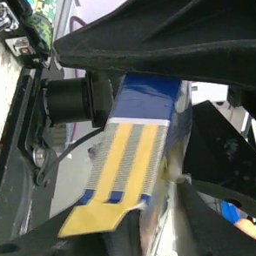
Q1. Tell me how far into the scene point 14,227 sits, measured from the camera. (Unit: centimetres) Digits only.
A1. 38.8

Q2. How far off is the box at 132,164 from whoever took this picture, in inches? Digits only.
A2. 4.1

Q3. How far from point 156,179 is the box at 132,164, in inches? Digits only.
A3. 0.3

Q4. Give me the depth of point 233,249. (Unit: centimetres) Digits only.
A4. 6.9

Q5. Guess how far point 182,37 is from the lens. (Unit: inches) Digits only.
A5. 5.0

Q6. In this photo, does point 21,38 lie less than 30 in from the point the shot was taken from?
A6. Yes.

